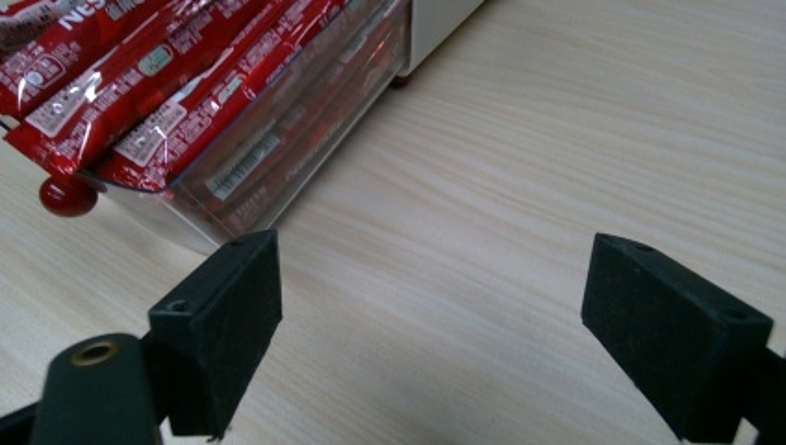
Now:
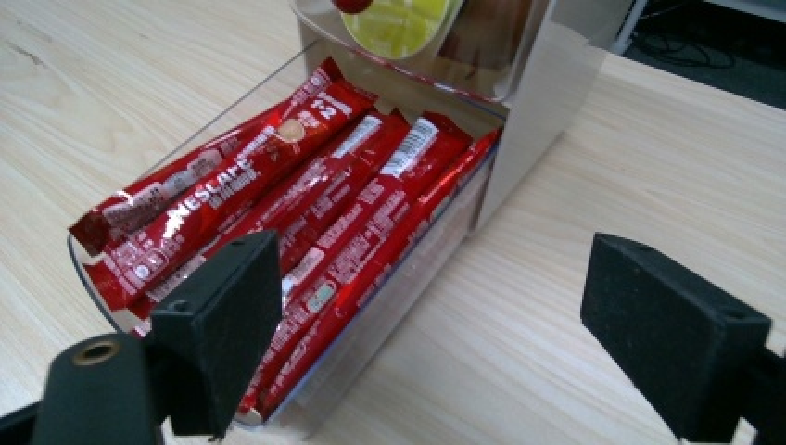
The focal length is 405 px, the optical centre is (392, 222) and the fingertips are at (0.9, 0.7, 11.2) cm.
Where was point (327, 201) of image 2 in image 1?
[235, 1]
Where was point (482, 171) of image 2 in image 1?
out of view
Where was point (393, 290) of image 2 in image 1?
[315, 93]
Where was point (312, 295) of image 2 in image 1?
[223, 89]
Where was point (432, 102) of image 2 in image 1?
out of view
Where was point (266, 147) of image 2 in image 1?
out of view
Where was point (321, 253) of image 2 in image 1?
[231, 49]
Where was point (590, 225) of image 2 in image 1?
[536, 70]
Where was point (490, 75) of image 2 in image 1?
out of view
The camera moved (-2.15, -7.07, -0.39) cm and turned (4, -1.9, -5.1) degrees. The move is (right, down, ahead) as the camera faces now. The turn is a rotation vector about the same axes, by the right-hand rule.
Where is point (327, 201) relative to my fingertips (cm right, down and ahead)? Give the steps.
Match in image 1: (235, 1)
Lens distortion: small
With the camera's turn undone = (235, 1) rotated by (-4, 1.9, 5.1) degrees = (273, 27)
Disparity in y = 27 − 201 = -174 px
Pixels from centre = 27 − 222 = -195 px
Depth = (focal length × move down − pixels from centre × move ahead) / disparity = (405 × (-7.07) − (-195) × (-0.39)) / (-174) = (-2863.35 − 76.05) / (-174) = -2939.4 / (-174) = 16.9 cm
Right of the camera = (x − centre x) × depth / focal length = (327 − 392) × 16.9 / 405 = -2.7 cm
Down from the camera = (y − centre y) × depth / focal length = (201 − 222) × 16.9 / 405 = -0.9 cm
From the fingertips = (right, down, depth) − fingertips = (-2.7, -0.9, 16.9) − (0.9, 0.7, 11.2) = (-3.6, -1.6, 5.7) cm
Between the fingers? no
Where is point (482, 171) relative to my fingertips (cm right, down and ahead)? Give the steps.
Match in image 1: out of view, so can't triangulate
Depth ≈ 18.0 cm
Right of the camera = (x − centre x) × depth / focal length = (482 − 392) × 18.0 / 405 = 4.0 cm
Down from the camera = (y − centre y) × depth / focal length = (171 − 222) × 18.0 / 405 = -2.3 cm
From the fingertips = (right, down, depth) − fingertips = (4.0, -2.3, 18.0) − (0.9, 0.7, 11.2) = (3.1, -3.0, 6.8) cm
Between the fingers? no
